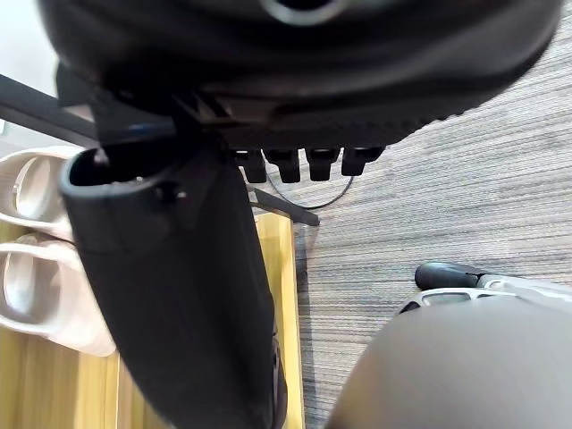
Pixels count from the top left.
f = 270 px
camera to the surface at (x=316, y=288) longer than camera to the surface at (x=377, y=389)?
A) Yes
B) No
A
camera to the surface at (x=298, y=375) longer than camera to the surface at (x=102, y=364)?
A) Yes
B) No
A
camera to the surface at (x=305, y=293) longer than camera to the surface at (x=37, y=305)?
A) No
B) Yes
B
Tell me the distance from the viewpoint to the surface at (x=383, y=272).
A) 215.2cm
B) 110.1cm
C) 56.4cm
C
